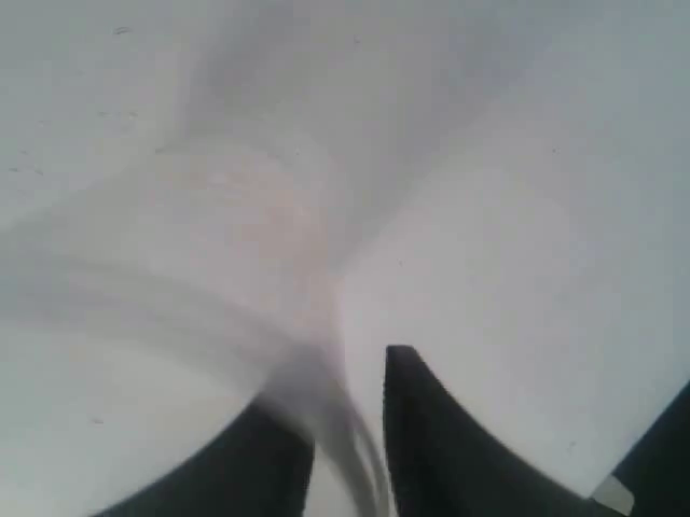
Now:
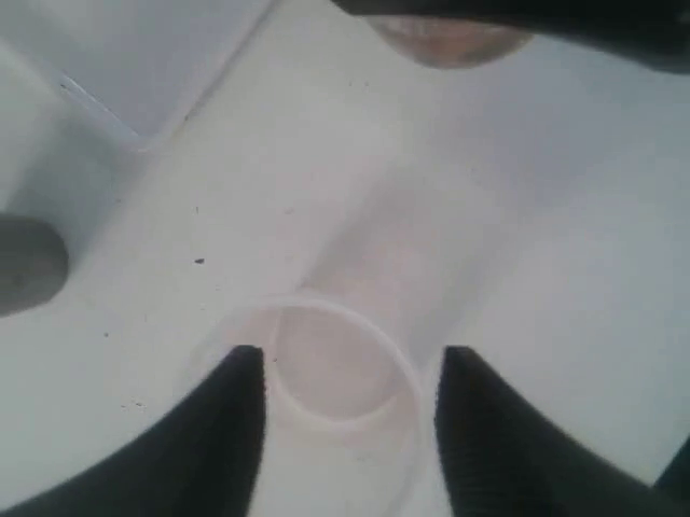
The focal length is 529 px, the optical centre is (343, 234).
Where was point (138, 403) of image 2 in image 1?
out of view
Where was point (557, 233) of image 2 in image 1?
[566, 59]
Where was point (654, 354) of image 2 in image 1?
[689, 240]
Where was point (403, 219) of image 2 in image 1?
[317, 44]
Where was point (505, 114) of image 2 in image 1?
out of view
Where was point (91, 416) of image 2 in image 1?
out of view
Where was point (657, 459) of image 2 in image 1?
[674, 378]
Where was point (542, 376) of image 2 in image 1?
[528, 280]
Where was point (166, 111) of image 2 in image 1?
out of view
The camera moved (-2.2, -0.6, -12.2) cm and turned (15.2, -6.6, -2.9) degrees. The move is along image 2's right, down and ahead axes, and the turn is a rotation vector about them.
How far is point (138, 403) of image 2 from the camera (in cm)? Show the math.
Same point in image 1: out of view, so can't triangulate
Depth ≈ 34.7 cm
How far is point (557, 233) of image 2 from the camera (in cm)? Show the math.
Same point in image 1: (566, 59)
Lens distortion: small
Corrected for the turn = (566, 59) rotated by (-15.2, 6.6, 2.9) degrees = (634, 213)
Parallax in x = 634 - 557 = 77 px
Pixels from centre = 634 - 343 = 291 px
Depth = (focal length · move right - pixels from centre · move ahead) / parallax = (529 · (-2.2) - 291 · (-12.2)) / 77 = (-1163.8 - (-3550.2)) / 77 = 2386.4 / 77 = 31.0 cm
